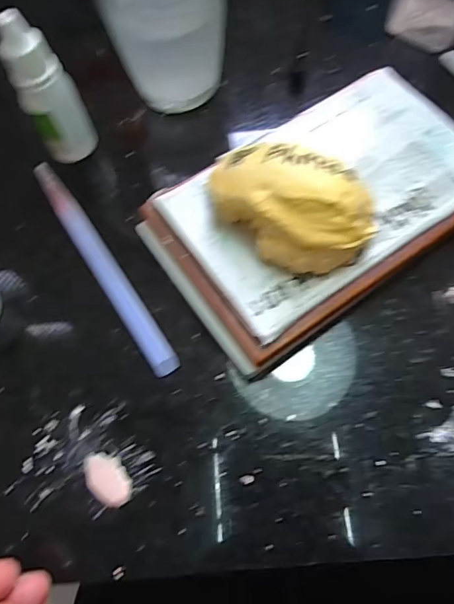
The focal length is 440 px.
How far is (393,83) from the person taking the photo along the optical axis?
23.1cm

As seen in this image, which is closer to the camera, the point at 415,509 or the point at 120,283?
the point at 415,509

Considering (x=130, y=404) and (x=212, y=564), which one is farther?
(x=130, y=404)

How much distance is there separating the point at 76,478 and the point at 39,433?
0.03 metres

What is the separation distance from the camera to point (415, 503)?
0.17 metres

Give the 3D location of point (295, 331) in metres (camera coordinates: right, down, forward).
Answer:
(0.029, 0.012, 0.185)

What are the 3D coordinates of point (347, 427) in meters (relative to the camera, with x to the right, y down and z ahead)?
(0.051, 0.054, 0.187)

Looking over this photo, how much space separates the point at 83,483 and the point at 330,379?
11.5 cm

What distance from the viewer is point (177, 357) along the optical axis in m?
0.20

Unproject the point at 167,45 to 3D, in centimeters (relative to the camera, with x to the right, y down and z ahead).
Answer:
(-3.0, -13.2, 22.6)

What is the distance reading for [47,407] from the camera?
0.648 ft

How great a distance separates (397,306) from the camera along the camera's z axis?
0.675 feet

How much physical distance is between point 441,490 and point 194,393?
0.355ft

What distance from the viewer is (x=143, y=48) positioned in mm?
224

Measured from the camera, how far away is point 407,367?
0.20 metres

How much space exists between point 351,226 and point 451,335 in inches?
2.99

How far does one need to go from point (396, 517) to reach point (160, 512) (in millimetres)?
94

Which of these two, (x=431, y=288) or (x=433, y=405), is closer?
(x=433, y=405)

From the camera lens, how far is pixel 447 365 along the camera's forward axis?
0.20m

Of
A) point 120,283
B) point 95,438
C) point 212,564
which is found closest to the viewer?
point 212,564

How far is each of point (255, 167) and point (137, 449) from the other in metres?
0.13

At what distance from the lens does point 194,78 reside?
0.815 feet

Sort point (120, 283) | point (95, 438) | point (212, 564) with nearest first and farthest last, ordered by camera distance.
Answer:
1. point (212, 564)
2. point (95, 438)
3. point (120, 283)
